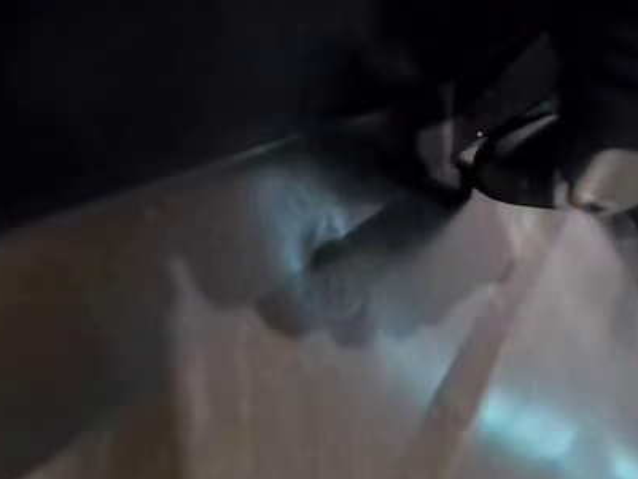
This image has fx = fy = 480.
front-most of point column 334, row 228, point column 66, row 253 = Point column 66, row 253
point column 217, row 58 camera distance = 2 in
estimated depth of point column 225, row 301 = 2 in
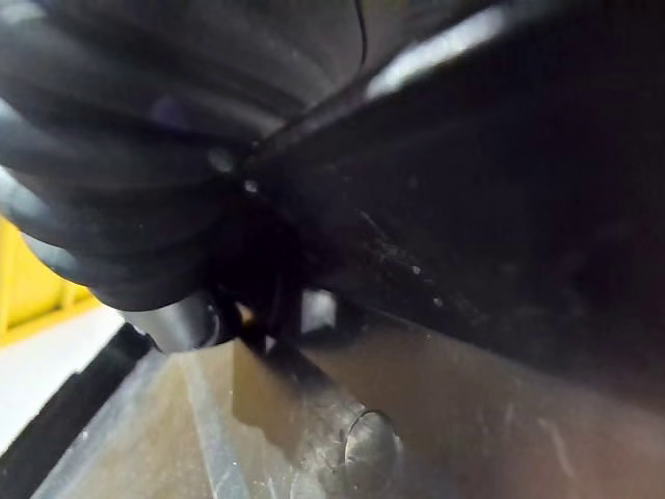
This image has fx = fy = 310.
front-most of point column 85, row 90, point column 433, row 230 = Point column 85, row 90
point column 215, row 71 camera distance = 2 in
estimated depth of point column 423, row 270 = 3 in
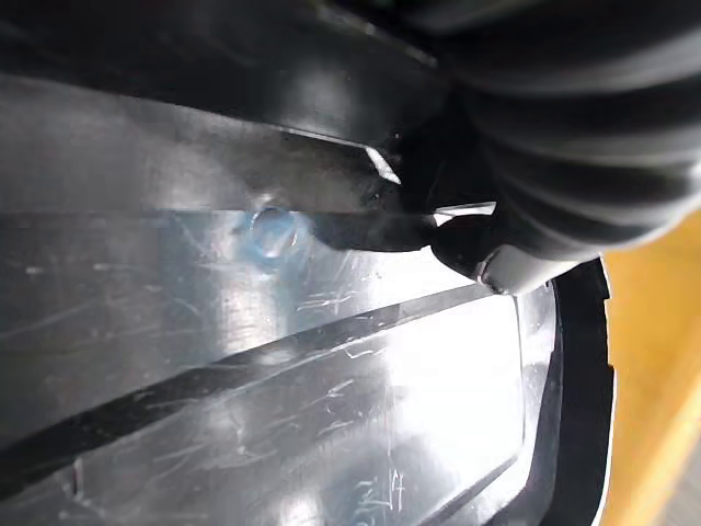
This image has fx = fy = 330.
front-most of point column 410, row 320, point column 248, row 265 = Point column 248, row 265
point column 365, row 90 camera distance = 3 in
estimated depth of point column 211, row 137 = 3 in
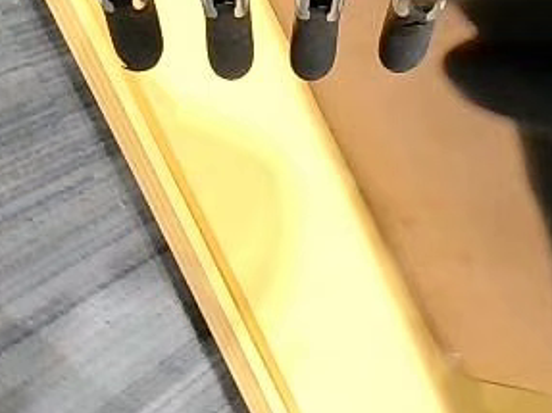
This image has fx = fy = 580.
front-most of point column 349, row 164, point column 229, row 285 = Point column 229, row 285
point column 374, row 367 camera distance = 19 in
estimated depth of point column 235, row 356 = 17 in
